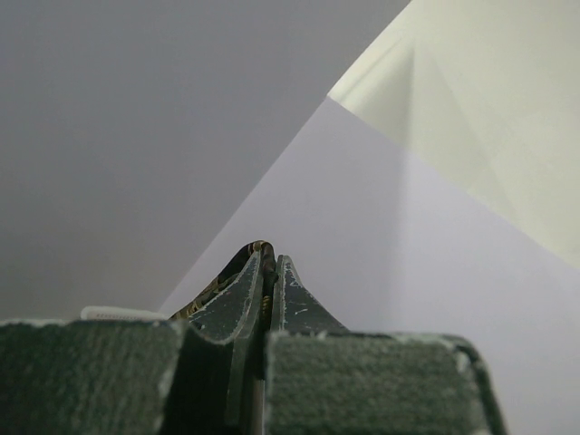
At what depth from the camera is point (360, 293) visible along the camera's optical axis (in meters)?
0.841

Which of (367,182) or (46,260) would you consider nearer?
(46,260)

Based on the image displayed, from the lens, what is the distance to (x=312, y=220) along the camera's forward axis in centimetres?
92.9

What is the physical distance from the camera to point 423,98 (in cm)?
93.5

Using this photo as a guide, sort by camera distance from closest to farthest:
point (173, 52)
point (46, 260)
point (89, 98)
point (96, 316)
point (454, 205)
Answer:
point (89, 98)
point (173, 52)
point (46, 260)
point (454, 205)
point (96, 316)

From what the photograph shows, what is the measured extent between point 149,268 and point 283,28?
678 mm

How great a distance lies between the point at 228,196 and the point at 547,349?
0.796m

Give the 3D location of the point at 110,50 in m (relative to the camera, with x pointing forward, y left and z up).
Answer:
(0.562, 0.286, 0.272)

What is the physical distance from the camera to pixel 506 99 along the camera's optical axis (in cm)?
85.4

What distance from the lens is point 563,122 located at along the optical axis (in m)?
0.793

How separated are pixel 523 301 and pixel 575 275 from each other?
0.107m

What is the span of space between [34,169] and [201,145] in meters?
0.325

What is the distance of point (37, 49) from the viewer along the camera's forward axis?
1.640 ft

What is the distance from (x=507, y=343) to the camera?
0.708 metres

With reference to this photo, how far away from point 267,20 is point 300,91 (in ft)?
0.711

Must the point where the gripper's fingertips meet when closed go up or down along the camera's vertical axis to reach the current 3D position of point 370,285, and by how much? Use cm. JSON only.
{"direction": "down", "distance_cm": 13.8}

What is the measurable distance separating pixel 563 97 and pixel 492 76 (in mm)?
161

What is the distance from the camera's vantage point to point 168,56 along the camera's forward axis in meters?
0.632

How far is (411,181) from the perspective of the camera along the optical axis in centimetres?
84.7

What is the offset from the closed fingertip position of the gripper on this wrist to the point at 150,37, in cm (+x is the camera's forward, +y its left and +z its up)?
(44.3, 22.7, 32.5)

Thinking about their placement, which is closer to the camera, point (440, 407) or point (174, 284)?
point (440, 407)

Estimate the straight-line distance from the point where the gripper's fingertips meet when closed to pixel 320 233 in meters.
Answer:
0.769

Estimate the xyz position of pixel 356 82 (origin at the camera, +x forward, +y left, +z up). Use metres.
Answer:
(1.012, -0.194, 0.392)

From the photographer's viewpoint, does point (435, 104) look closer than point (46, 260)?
No

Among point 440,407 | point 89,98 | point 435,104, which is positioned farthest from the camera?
point 435,104

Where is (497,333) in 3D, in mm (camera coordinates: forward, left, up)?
(717, -427, -233)

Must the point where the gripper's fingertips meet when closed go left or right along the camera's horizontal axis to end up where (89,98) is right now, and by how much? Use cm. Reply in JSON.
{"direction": "left", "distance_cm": 32.6}
